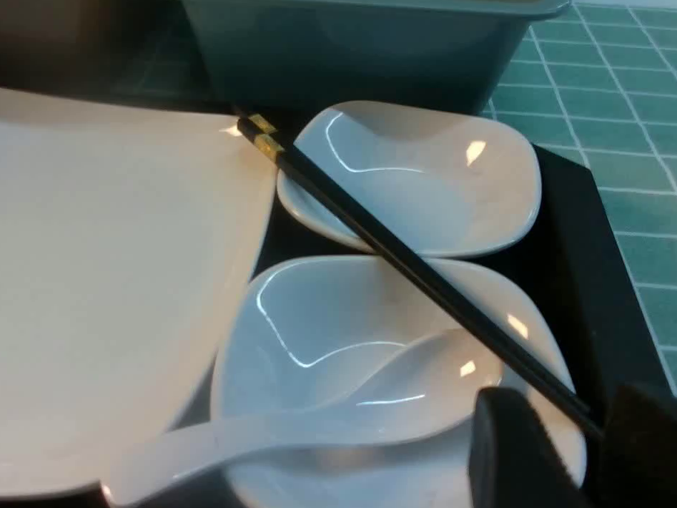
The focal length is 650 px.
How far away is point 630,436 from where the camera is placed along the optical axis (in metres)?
0.112

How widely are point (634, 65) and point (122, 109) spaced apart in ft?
1.254

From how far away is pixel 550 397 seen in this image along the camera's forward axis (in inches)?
9.22

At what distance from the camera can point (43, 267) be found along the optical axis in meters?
0.305

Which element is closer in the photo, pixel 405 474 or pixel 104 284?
pixel 405 474

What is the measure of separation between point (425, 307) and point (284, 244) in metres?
0.085

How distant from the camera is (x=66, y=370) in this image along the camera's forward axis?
0.864 feet

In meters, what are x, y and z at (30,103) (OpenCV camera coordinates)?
(-0.180, -0.088, 0.379)

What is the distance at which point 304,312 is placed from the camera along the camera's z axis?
0.274 m

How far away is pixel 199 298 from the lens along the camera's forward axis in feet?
0.953

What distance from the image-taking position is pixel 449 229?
1.111 feet

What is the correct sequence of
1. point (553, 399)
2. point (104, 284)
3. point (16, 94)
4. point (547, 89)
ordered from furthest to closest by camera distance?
point (547, 89) → point (16, 94) → point (104, 284) → point (553, 399)

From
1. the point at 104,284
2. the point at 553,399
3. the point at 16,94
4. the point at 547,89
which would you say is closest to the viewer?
the point at 553,399

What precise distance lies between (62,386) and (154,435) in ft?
0.187

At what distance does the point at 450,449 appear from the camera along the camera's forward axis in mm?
239

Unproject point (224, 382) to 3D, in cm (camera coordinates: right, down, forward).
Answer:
(-4.2, 4.7, 23.6)

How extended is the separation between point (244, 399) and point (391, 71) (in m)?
0.225

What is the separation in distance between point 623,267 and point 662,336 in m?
0.043

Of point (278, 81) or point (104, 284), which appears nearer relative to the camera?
point (104, 284)

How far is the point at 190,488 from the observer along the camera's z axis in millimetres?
213

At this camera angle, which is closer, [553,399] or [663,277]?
[553,399]

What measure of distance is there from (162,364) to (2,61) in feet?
0.808

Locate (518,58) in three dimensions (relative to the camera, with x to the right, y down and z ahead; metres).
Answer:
(0.140, -0.152, 0.512)
